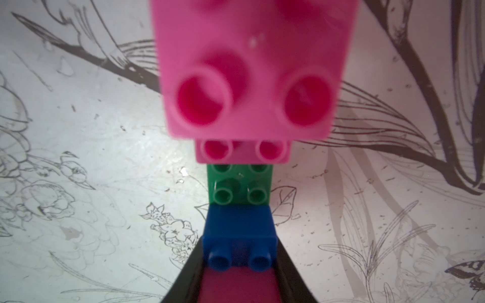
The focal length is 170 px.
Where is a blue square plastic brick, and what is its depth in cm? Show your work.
Position in the image: (240, 239)
Opposite edges: (202, 237), (277, 239)
Size in the image = √((277 − 202)² + (239 − 237)²) = 75 px
True size ≈ 3.1 cm
Distance from the camera = focal length × true size / size in the image = 170 × 3.1 / 75 = 7.0 cm
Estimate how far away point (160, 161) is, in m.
0.100
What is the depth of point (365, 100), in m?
0.090
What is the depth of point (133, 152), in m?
0.097
